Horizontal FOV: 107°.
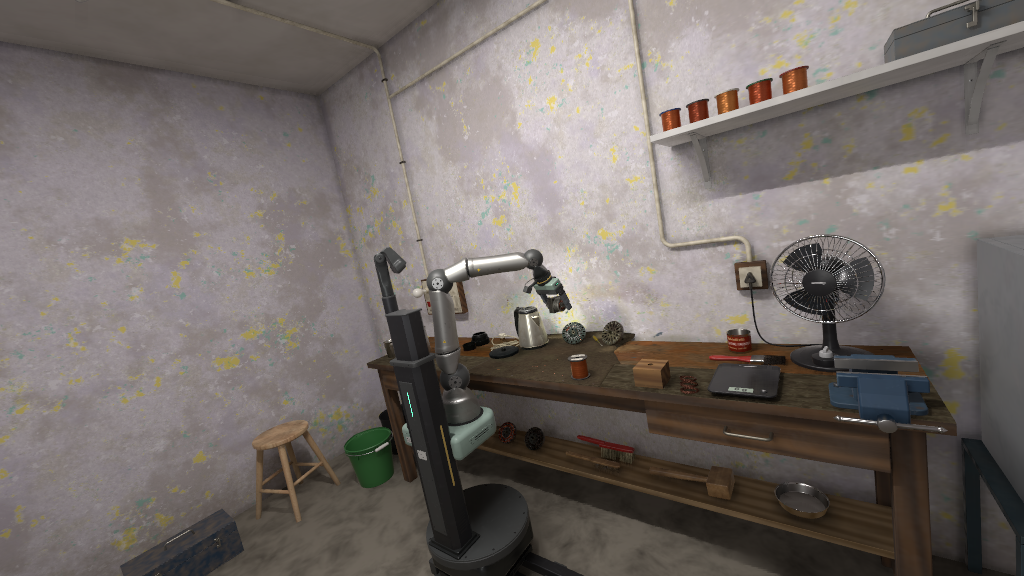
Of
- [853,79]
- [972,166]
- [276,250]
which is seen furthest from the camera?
[276,250]

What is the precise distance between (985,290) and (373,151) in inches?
113.52

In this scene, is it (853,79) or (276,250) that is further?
(276,250)

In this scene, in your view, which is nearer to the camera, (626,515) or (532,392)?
(532,392)

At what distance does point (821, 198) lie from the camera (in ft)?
4.185

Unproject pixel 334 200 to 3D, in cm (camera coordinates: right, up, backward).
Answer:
(-133.8, 66.0, -289.2)

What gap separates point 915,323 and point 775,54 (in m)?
0.970

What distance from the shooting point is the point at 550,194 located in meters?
1.875

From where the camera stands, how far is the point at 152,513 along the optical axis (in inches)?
79.10

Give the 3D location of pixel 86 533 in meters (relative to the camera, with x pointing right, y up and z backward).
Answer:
(-2.026, -1.169, -1.827)

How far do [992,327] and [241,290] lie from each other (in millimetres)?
3268

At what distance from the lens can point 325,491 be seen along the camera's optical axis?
2367 millimetres

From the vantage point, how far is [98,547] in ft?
6.084

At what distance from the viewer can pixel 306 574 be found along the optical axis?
174.0 cm

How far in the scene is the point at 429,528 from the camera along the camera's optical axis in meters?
1.540

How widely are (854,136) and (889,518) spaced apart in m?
1.205

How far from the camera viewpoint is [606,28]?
155.7cm

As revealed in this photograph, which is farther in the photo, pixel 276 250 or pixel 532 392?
pixel 276 250

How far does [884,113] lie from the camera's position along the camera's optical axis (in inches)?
45.17

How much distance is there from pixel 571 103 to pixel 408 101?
3.645 ft

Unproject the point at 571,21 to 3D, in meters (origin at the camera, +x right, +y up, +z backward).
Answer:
(0.253, 1.135, -1.634)

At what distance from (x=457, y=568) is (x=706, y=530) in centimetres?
101.2

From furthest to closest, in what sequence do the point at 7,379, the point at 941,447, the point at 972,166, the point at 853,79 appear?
the point at 7,379
the point at 941,447
the point at 972,166
the point at 853,79
